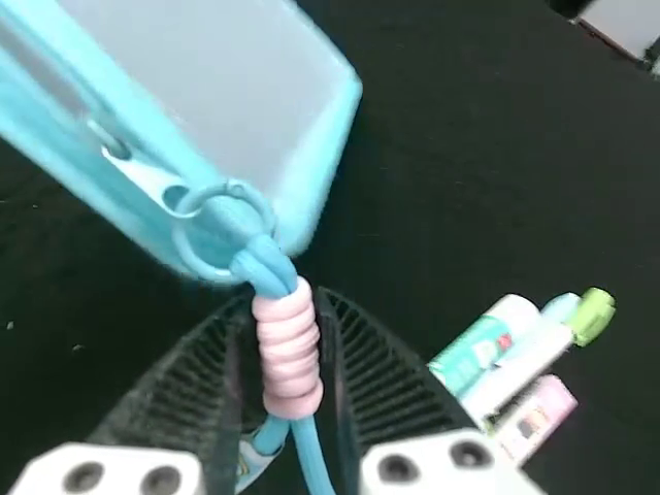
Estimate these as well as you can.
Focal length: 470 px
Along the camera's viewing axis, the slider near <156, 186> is 10.5 cm out.
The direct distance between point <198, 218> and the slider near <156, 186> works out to 1.2 cm.
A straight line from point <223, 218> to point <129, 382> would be 12.5 cm long.
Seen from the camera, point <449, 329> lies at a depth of 25.2 cm.
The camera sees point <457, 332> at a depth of 25.3 cm.
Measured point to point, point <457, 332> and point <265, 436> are 14.3 cm apart.
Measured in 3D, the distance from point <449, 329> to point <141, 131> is 19.7 cm.
